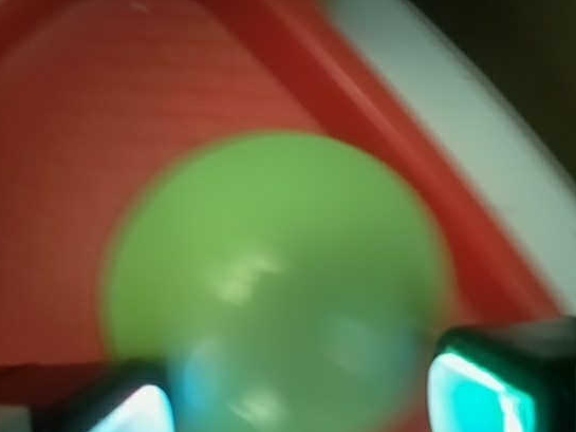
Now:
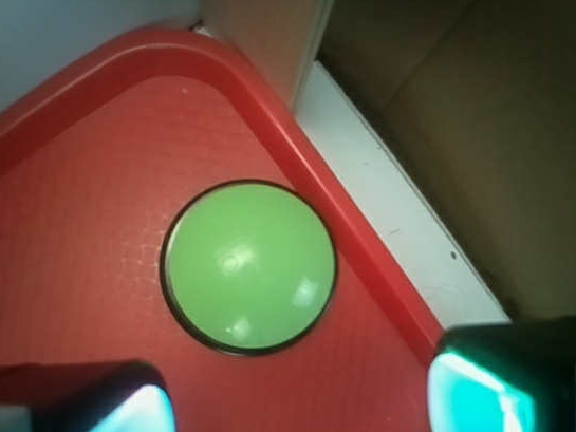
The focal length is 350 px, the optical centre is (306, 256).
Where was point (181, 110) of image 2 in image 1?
[134, 38]
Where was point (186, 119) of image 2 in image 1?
[144, 52]
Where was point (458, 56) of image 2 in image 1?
out of view
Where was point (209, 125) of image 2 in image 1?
[183, 57]
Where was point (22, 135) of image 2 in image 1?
out of view
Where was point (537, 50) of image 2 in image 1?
out of view
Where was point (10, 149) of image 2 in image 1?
out of view
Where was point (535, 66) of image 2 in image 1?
out of view
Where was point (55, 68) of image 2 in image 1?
out of view
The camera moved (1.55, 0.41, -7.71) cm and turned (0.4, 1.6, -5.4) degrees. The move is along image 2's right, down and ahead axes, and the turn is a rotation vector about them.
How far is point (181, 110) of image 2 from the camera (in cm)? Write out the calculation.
In image 1: (134, 38)
Lens distortion: too large to triangulate
Depth ≈ 18.1 cm
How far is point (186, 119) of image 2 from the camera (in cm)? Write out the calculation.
In image 1: (144, 52)
Lens distortion: too large to triangulate
Depth ≈ 18.1 cm
